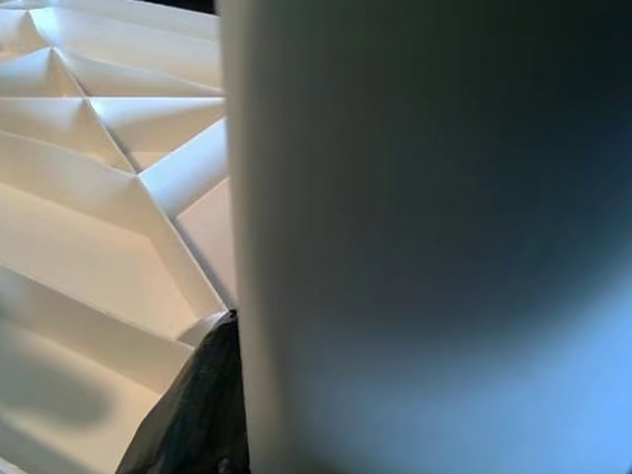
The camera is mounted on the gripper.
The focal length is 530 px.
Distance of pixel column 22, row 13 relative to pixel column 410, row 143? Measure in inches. 16.2 inches.
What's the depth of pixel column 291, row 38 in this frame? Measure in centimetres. 4.5 centimetres.
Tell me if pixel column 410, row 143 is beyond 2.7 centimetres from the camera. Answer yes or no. Yes.
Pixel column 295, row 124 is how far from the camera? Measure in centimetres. 4.8 centimetres.
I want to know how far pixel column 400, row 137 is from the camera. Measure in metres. 0.044 metres.
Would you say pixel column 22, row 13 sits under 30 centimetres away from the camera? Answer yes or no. No.
